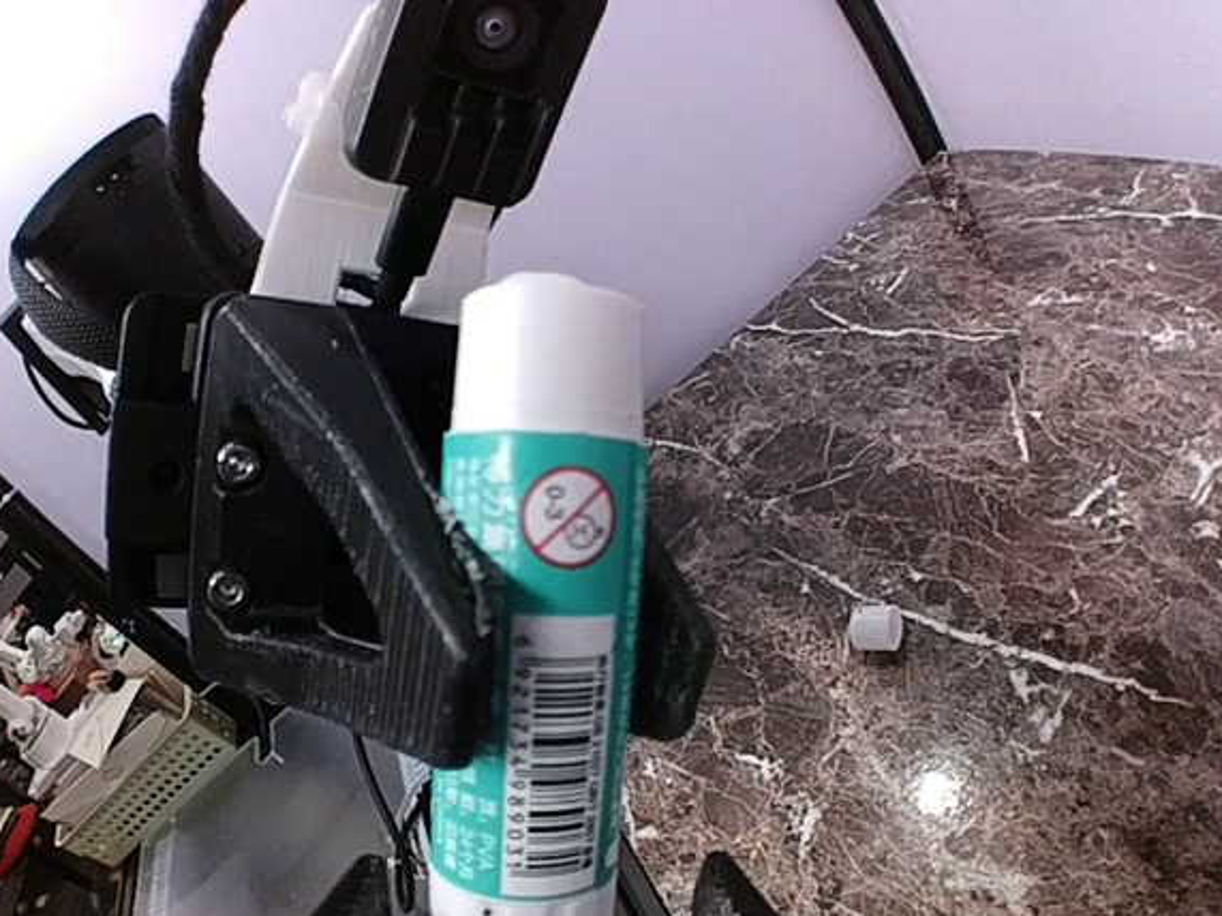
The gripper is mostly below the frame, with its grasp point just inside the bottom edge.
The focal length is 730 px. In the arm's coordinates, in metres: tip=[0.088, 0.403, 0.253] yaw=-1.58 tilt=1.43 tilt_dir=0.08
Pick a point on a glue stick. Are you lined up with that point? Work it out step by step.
Glue stick: at (546, 459)
Where the gripper would land if lowered straight down: (541, 887)
Gap right in the picture ≈ 0.035 m
Gap up in the picture ≈ 0.015 m
Picture right, in the arm's axes = (cos(yaw), sin(yaw)) = (cos(-1.58), sin(-1.58)) = (-0.009, -1.000)
Picture up, in the arm's axes = (-sin(yaw), cos(yaw)) = (1.000, -0.009)
Move = gap right × picture right + gap up × picture up = 0.035 × (-0.009, -1.000) + 0.015 × (1.000, -0.009) = (0.015, -0.035) m
Target = tip + move = (0.088, 0.403) + (0.015, -0.035) = (0.103, 0.368) m
Distance to move = √(0.015² + (-0.035)²) = 0.038 m
Lined up (within 0.02 m)? 0.038 ≥ 0.02, so no
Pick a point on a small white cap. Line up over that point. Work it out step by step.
Small white cap: at (874, 626)
Where the gripper would land if lowered straight down: (541, 887)
Gap right in the picture ≈ 0.054 m
Gap up in the picture ≈ 0.206 m
Picture right, in the arm's axes = (cos(yaw), sin(yaw)) = (cos(-1.58), sin(-1.58)) = (-0.009, -1.000)
Picture up, in the arm's axes = (-sin(yaw), cos(yaw)) = (1.000, -0.009)
Move = gap right × picture right + gap up × picture up = 0.054 × (-0.009, -1.000) + 0.206 × (1.000, -0.009) = (0.206, -0.056) m
Target = tip + move = (0.088, 0.403) + (0.206, -0.056) = (0.294, 0.347) m
Distance to move = √(0.206² + (-0.056)²) = 0.213 m
Lined up before the move (within 0.02 m)? 0.213 ≥ 0.02, so no
